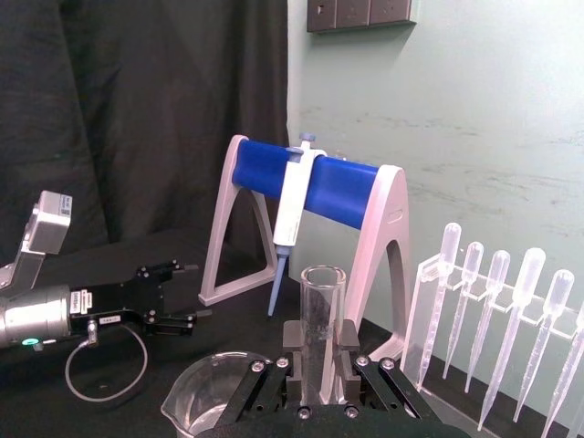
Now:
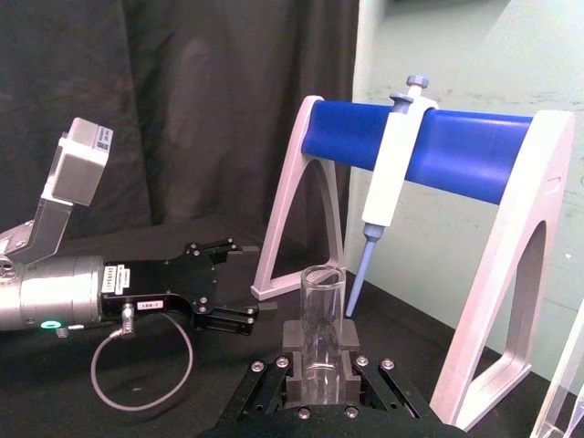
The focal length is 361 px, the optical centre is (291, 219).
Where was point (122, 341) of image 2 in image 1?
[89, 349]
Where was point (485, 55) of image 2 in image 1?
[391, 85]
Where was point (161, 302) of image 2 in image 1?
[118, 317]
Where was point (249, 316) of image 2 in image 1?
[189, 322]
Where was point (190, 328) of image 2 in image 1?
[143, 335]
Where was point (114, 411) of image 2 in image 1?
[86, 404]
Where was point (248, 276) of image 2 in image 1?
[197, 285]
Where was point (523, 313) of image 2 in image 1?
[399, 303]
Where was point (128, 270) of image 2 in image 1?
[90, 293]
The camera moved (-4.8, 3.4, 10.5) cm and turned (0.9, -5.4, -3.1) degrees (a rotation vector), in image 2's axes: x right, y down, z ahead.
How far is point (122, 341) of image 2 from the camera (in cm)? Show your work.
Same point in image 1: (89, 349)
Lens distortion: small
Corrected for the turn = (89, 349) rotated by (-0.9, 5.4, 3.1) degrees = (124, 339)
Disparity in x = 124 - 122 = 2 px, too small to triangulate
Depth by eye ~ 40.6 cm
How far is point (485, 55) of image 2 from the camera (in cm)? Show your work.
Same point in image 1: (391, 85)
Lens distortion: small
Corrected for the turn = (391, 85) rotated by (-0.9, 5.4, 3.1) degrees = (435, 94)
Disparity in x = 435 - 485 = -50 px
Pixels from centre = 435 - 291 = 144 px
Depth = (focal length * move right - pixels from centre * move ahead) / disparity = (361 * (-4.8) - 144 * 10.5) / (-50) = (-1732.8 - 1512) / (-50) = -3244.8 / (-50) = 64.9 cm
